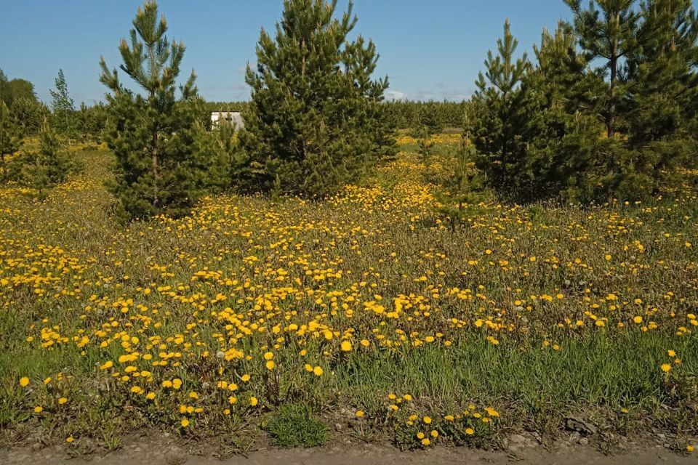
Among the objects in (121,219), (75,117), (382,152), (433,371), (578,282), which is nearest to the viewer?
(433,371)

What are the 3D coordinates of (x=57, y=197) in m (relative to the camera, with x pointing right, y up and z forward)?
(-10.05, 1.21, 15.48)

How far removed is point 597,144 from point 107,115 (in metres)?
12.5

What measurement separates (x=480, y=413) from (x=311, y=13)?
1339 centimetres

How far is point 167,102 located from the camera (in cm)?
1152

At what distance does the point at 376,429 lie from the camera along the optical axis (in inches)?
149

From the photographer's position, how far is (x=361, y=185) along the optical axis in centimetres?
1636

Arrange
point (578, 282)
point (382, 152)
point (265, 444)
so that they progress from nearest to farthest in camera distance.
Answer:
1. point (265, 444)
2. point (578, 282)
3. point (382, 152)

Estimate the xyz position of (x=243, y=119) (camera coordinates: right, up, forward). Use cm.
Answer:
(-344, 368, 1462)

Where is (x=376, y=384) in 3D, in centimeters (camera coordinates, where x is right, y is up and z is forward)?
(26, -145, 427)

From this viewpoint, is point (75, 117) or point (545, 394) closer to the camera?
point (545, 394)

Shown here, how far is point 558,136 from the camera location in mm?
14461

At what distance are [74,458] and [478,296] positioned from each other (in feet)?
15.9

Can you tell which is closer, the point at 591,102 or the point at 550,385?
the point at 550,385

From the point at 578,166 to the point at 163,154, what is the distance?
11.2m

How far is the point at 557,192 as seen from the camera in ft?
45.4

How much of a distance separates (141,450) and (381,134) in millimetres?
21412

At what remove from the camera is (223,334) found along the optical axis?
5.30m

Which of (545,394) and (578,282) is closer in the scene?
(545,394)

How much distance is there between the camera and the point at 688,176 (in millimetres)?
14125

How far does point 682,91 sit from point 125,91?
1516cm

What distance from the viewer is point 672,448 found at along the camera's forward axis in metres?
3.48

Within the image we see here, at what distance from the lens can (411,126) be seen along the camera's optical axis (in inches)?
2153
